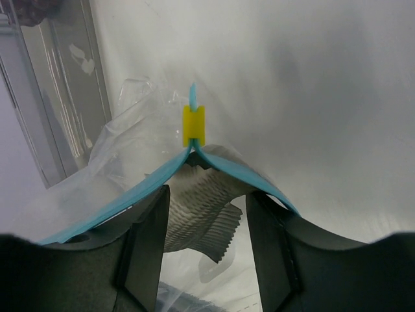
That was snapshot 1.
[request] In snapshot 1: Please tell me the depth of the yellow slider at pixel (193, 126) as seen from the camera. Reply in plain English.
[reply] Its depth is about 0.145 m.
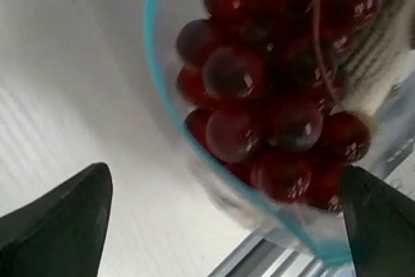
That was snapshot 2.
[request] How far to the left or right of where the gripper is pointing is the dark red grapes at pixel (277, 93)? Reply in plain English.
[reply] Looks like 0.016 m right.
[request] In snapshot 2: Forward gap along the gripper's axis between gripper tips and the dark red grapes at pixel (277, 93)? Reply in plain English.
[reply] 0.028 m ahead.
